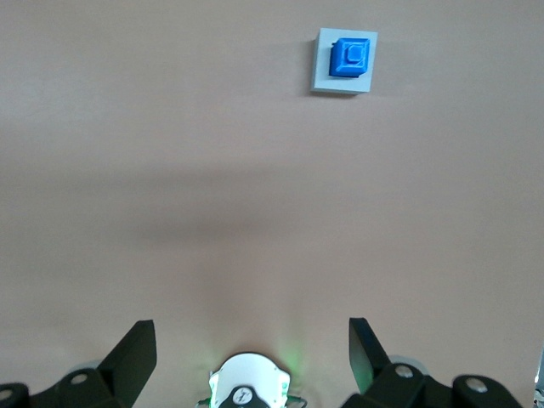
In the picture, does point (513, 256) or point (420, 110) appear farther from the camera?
point (513, 256)

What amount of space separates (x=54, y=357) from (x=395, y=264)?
82.2 centimetres

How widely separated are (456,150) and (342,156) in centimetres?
22.2

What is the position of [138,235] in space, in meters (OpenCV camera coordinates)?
(-0.290, 0.066, 0.687)

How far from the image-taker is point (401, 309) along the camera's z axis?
0.73 meters

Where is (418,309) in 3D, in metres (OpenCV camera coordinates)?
(0.319, 0.235, 0.726)

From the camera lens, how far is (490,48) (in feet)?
1.92

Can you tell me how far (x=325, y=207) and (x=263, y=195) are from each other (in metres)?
0.13

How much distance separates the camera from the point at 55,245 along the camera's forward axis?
0.70m

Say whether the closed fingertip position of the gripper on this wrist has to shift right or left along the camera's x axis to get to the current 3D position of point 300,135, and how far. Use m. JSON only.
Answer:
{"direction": "right", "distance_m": 0.057}

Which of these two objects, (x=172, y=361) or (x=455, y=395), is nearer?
(x=455, y=395)

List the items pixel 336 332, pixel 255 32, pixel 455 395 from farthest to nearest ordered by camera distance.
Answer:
pixel 336 332 > pixel 255 32 > pixel 455 395

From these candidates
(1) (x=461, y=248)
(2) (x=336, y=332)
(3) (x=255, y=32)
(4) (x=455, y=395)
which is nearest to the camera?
(4) (x=455, y=395)

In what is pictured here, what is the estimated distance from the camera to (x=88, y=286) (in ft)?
2.37

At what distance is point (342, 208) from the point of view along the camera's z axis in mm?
667

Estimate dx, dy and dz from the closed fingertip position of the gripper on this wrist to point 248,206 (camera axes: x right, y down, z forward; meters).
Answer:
(-0.045, -0.050, 0.513)

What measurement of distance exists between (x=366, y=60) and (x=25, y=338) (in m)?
0.94

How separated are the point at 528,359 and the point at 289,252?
622 millimetres

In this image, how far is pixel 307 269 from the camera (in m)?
0.70

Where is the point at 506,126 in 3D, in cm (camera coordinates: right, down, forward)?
(44.1, -15.0, 62.0)

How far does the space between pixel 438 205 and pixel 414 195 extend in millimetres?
54

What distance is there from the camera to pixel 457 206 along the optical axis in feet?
2.17

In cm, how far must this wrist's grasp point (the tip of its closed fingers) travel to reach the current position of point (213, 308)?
61.7

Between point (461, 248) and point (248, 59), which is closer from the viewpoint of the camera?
point (248, 59)

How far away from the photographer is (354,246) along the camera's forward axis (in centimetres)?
68.8

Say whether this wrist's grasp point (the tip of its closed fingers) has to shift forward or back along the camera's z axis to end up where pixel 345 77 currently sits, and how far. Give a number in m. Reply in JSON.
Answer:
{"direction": "forward", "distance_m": 0.374}

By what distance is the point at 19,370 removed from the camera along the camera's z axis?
78.4 centimetres
